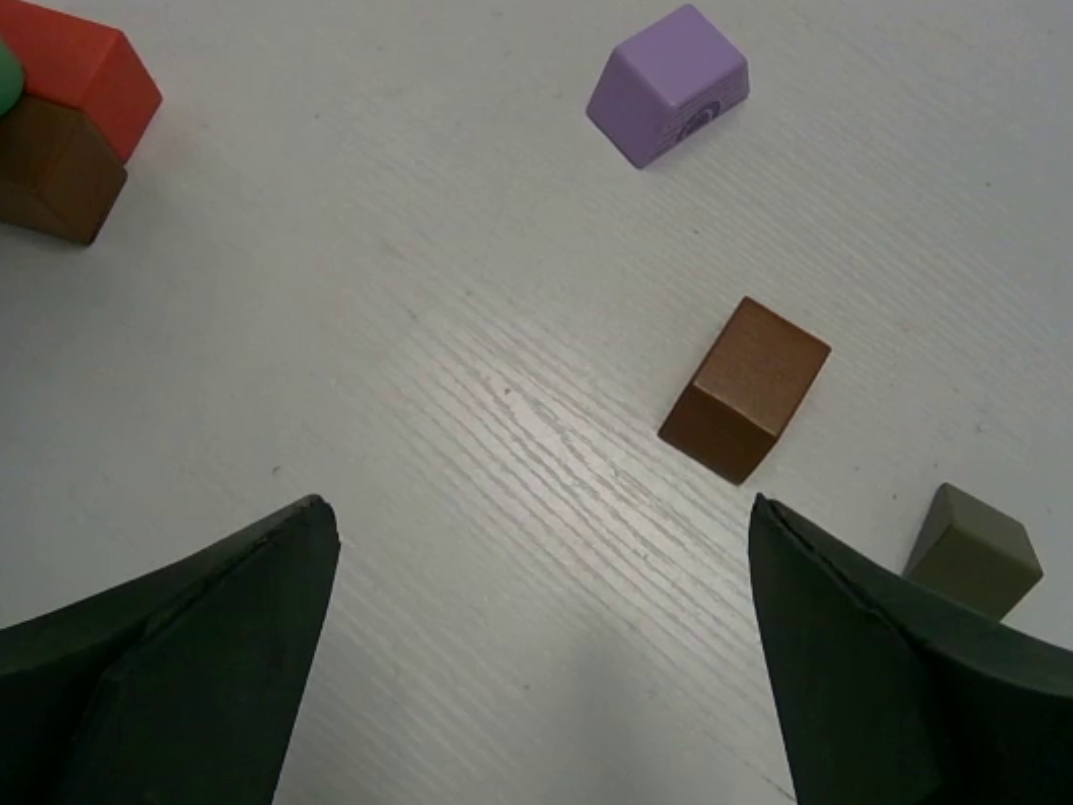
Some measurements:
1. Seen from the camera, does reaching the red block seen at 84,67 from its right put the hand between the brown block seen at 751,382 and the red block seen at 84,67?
yes
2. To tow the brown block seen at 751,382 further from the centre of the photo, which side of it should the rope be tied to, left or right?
right
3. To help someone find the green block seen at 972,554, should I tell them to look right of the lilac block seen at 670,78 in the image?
yes
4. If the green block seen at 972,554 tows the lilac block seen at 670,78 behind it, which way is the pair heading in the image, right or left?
right
